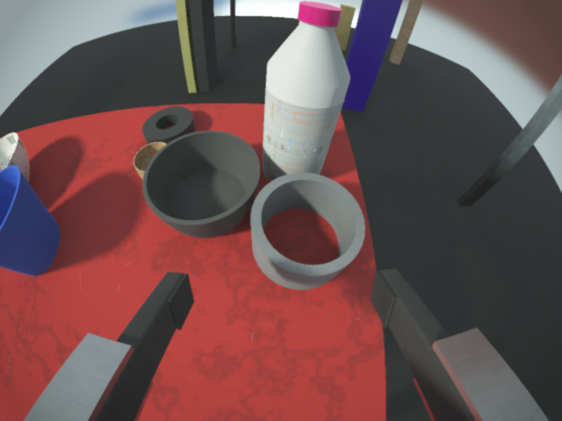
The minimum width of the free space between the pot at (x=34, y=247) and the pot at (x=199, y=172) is 13.4 centimetres.
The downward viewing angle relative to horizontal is 59°.
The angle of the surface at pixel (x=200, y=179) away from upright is 90°.
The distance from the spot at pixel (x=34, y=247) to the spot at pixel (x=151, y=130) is 20.3 centimetres.
